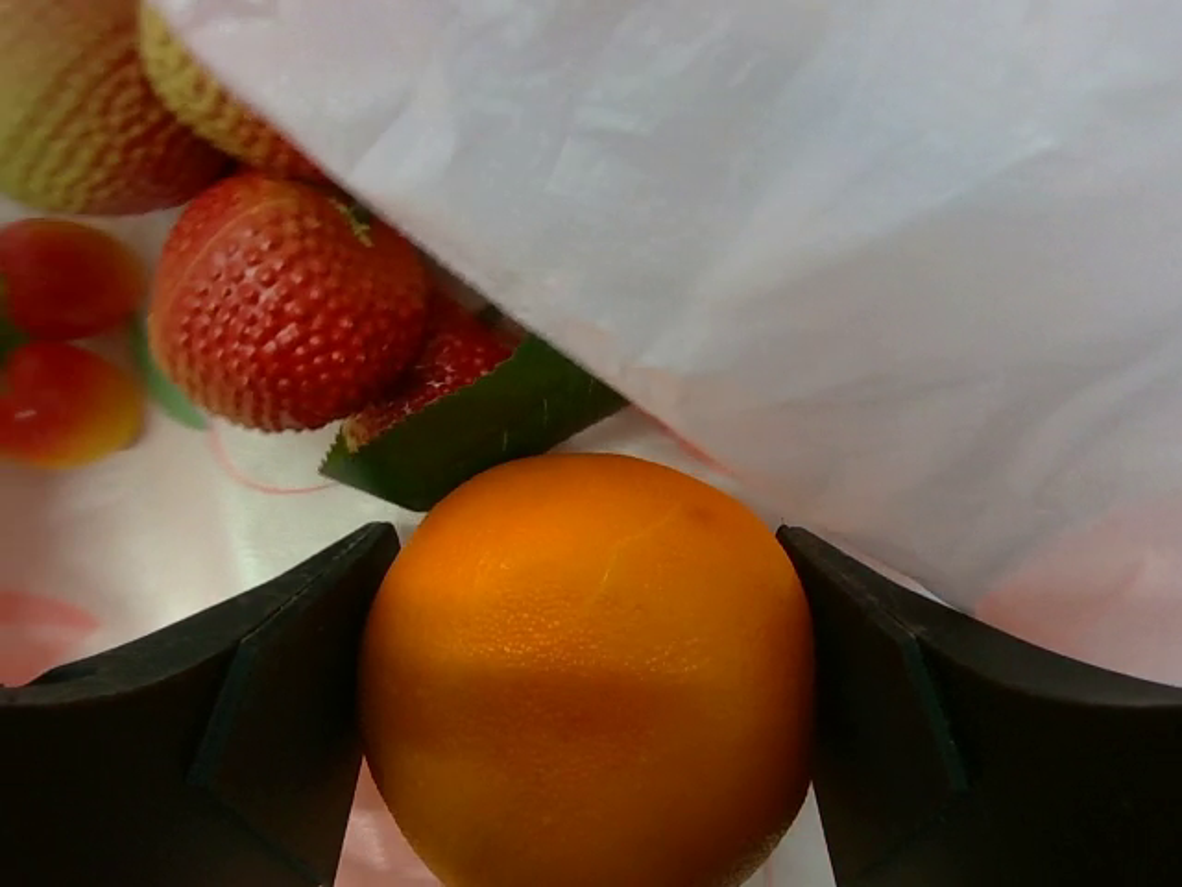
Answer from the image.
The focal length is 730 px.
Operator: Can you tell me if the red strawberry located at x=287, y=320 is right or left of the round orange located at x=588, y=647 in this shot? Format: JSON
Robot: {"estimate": "left"}
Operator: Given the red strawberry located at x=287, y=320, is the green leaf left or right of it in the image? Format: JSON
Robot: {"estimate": "right"}
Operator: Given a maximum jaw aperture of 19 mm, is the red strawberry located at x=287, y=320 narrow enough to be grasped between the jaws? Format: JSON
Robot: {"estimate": false}
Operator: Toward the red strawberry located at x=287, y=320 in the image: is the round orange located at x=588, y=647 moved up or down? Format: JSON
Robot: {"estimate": "up"}
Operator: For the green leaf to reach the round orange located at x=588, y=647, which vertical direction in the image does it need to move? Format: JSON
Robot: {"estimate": "down"}
